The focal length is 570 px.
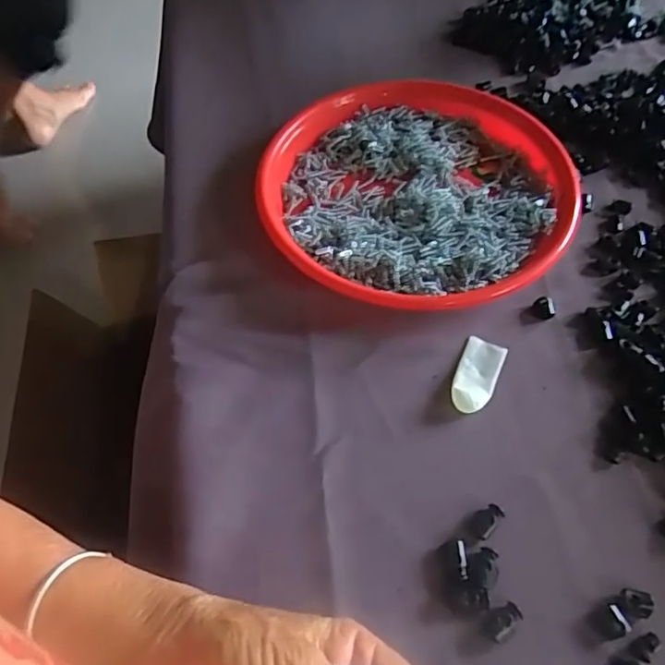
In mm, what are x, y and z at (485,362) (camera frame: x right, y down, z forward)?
(101, 20, 381)

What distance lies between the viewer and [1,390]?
45.23 inches

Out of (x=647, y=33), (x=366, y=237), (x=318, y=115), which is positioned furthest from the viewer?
(x=647, y=33)

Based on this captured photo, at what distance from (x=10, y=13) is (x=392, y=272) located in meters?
0.81

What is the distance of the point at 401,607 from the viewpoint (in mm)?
307

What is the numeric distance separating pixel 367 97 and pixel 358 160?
6.3cm

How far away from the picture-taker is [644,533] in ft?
1.06

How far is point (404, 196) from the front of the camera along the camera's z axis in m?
0.45

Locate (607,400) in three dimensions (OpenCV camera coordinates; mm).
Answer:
(174, 43, 364)

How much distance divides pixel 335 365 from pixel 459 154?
218 mm

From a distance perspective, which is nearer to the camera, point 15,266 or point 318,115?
point 318,115

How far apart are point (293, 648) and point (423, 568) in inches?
3.91

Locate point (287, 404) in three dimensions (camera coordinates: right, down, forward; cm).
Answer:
(-2.9, 4.6, 37.2)

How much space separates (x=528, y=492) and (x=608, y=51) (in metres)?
0.44

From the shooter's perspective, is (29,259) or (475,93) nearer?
(475,93)

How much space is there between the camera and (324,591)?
1.029ft

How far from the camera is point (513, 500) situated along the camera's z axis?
33.2 centimetres

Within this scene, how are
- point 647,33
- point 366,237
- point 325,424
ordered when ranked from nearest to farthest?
point 325,424 < point 366,237 < point 647,33

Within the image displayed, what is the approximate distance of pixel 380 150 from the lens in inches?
18.60

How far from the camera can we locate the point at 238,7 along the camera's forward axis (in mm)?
656

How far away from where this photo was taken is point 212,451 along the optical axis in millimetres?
361

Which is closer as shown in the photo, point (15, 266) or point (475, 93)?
point (475, 93)

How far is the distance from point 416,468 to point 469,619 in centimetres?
8.4
